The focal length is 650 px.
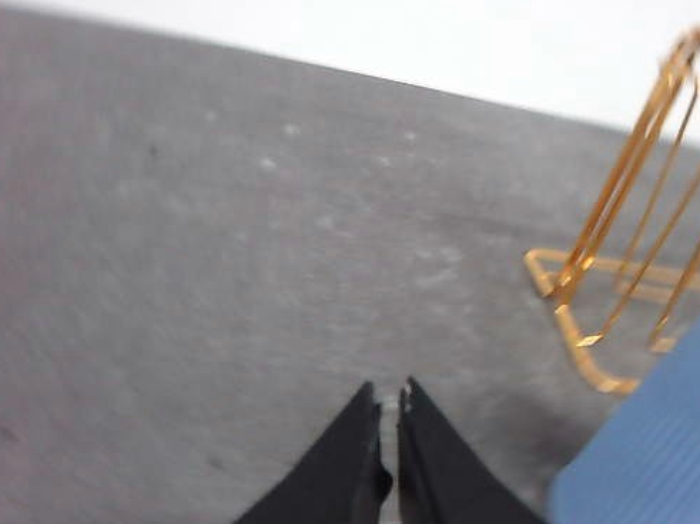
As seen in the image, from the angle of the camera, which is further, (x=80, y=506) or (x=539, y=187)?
(x=539, y=187)

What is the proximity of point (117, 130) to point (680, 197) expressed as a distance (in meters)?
0.507

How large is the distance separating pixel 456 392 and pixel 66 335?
7.08 inches

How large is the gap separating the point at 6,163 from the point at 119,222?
3.42 inches

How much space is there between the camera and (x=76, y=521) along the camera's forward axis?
223 mm

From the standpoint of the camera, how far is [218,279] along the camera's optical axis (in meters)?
0.349

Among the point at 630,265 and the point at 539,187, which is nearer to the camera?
the point at 630,265

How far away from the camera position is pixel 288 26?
684 mm

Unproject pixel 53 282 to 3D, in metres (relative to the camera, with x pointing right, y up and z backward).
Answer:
(-0.141, -0.010, -0.319)

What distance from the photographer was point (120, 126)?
1.557ft

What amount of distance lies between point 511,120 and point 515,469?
49.6 centimetres

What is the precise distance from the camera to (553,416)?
316 mm

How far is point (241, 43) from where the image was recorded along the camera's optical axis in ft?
2.267

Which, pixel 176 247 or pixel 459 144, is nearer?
pixel 176 247

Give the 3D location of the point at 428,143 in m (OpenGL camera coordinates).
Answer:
(0.072, 0.109, -0.585)

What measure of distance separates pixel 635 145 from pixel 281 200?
0.729 ft

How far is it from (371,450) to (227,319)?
0.767 ft

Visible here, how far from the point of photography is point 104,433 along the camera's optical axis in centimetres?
25.4

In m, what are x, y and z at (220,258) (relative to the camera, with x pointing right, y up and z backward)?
(-0.072, 0.002, -0.366)

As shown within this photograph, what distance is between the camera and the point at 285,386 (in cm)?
29.5

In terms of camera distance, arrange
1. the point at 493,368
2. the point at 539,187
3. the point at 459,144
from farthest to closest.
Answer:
the point at 459,144, the point at 539,187, the point at 493,368

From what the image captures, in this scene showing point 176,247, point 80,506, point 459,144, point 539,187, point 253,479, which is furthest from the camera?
point 459,144

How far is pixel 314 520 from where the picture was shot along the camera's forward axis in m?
0.080
